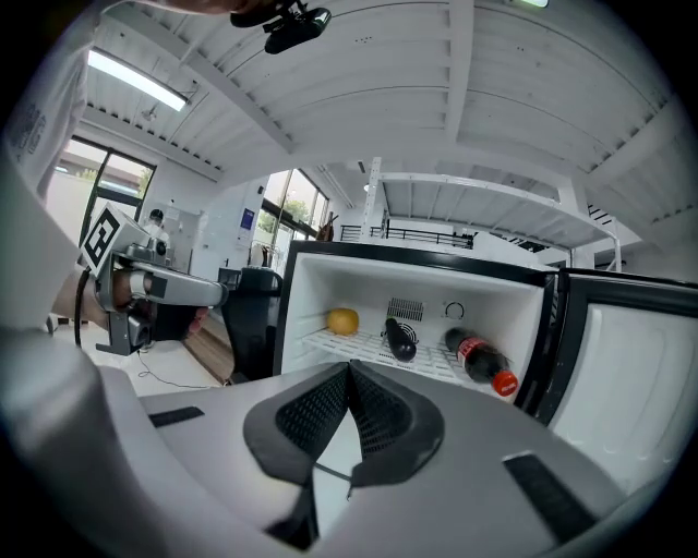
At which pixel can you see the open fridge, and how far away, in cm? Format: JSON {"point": [414, 262], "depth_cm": 20.7}
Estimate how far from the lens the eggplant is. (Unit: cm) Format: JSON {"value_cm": 27.7}
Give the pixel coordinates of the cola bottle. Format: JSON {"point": [479, 359]}
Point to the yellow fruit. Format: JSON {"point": [344, 319]}
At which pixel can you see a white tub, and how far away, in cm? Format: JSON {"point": null, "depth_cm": null}
